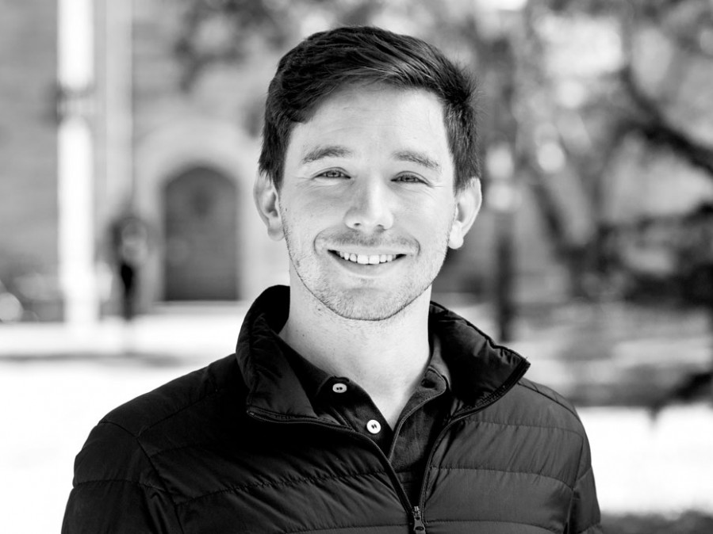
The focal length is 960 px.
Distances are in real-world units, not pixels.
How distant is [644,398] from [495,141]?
7118 mm

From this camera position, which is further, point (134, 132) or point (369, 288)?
point (134, 132)

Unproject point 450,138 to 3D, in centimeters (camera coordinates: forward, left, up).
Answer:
(222, -22, 30)

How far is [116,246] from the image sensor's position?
582 inches

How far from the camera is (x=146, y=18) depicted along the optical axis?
2173 cm

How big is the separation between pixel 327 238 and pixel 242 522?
602 mm

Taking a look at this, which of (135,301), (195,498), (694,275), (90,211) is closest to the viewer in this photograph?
(195,498)

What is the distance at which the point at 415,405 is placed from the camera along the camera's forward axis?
206cm

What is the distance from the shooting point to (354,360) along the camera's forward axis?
2121mm

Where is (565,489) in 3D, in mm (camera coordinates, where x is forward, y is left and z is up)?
(2151, -468, -499)

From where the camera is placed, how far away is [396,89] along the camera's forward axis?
6.80ft

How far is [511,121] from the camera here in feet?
42.1

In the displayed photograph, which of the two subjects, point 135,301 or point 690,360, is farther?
point 135,301

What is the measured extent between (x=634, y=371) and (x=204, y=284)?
12.3 meters

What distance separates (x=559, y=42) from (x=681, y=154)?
8.85m

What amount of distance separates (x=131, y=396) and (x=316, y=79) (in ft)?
26.2

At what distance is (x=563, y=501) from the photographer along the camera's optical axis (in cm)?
214

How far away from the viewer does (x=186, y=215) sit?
21827 millimetres

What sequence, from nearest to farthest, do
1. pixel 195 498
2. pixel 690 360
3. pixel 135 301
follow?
1. pixel 195 498
2. pixel 690 360
3. pixel 135 301

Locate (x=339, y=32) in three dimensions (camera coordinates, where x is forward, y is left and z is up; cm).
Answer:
(216, 4, 53)

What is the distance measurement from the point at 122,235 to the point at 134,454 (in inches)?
513

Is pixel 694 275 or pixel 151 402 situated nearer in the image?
pixel 151 402

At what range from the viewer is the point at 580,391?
10.6 m
